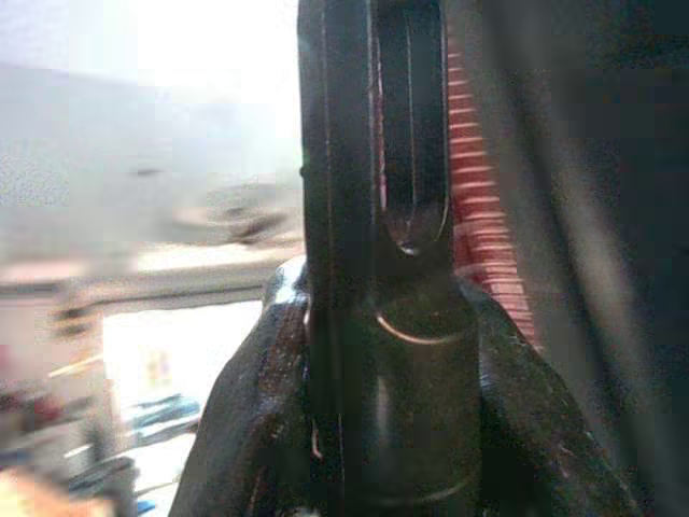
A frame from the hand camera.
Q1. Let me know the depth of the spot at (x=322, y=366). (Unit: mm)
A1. I'd estimate 60 mm.

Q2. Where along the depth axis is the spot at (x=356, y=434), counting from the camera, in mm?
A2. Maybe 57 mm.

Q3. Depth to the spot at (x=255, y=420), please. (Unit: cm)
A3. Around 5.5 cm.

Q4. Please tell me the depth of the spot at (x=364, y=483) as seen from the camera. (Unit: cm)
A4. About 5.7 cm.

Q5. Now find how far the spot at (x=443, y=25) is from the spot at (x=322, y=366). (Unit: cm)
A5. They're about 5.0 cm apart.

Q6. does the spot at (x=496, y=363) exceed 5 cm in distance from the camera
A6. yep

